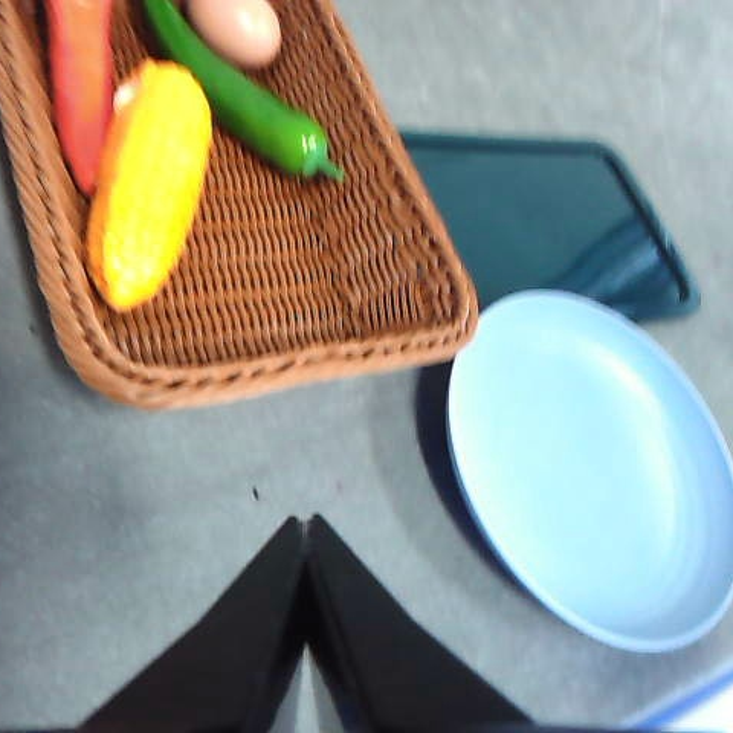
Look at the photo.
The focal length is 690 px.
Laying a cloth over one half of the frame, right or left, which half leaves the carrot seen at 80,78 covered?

left

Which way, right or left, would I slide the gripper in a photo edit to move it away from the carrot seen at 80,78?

right

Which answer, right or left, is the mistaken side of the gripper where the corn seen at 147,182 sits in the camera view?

right

